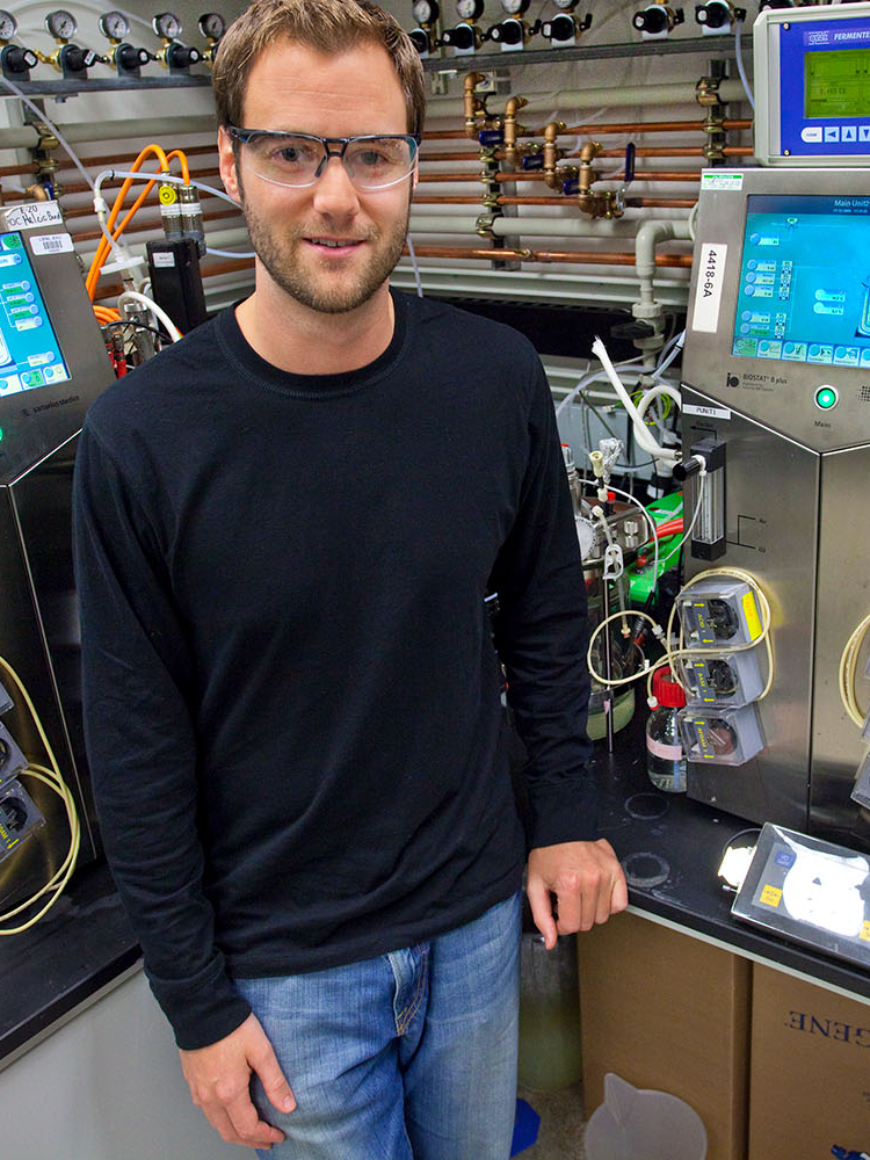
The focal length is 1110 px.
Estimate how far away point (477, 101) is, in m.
2.348
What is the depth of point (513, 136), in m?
2.291
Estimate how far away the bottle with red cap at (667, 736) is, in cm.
157.9
